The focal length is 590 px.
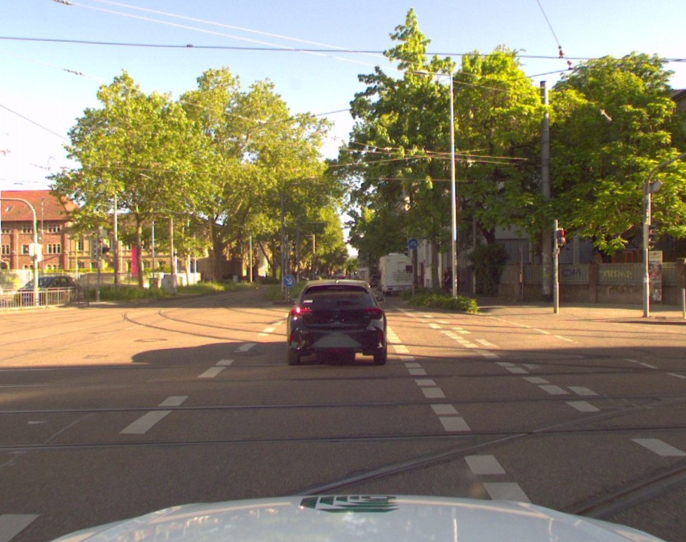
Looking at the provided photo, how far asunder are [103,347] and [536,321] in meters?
12.2

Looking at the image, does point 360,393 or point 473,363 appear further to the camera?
point 473,363

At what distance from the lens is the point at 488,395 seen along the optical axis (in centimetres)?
734

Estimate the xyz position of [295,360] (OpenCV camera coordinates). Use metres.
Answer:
(-0.77, 1.42, 9.37)

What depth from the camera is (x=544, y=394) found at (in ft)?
23.9

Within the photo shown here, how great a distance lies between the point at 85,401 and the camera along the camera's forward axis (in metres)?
7.51

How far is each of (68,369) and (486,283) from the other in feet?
88.3

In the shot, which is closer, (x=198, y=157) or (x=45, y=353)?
(x=45, y=353)

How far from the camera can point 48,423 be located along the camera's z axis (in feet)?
20.8

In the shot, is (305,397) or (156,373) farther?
(156,373)

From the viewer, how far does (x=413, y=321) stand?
17.9 metres

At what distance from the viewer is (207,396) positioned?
7.46m

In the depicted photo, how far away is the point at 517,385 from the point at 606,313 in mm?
14457

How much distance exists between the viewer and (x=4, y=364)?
10.8 m

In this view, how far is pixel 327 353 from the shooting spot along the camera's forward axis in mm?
9057

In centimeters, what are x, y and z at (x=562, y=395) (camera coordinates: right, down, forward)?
(271, 152, 730)

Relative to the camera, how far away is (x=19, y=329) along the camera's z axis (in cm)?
1854

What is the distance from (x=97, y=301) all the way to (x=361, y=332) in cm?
2749

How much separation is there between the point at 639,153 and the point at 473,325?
13.5m

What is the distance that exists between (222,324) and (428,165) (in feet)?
46.2

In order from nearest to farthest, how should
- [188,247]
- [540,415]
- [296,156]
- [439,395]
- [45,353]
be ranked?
[540,415] < [439,395] < [45,353] < [188,247] < [296,156]

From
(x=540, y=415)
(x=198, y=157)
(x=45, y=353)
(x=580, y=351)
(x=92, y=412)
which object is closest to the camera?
(x=540, y=415)

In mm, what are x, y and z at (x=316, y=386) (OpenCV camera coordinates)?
(-374, 1557, 8037)
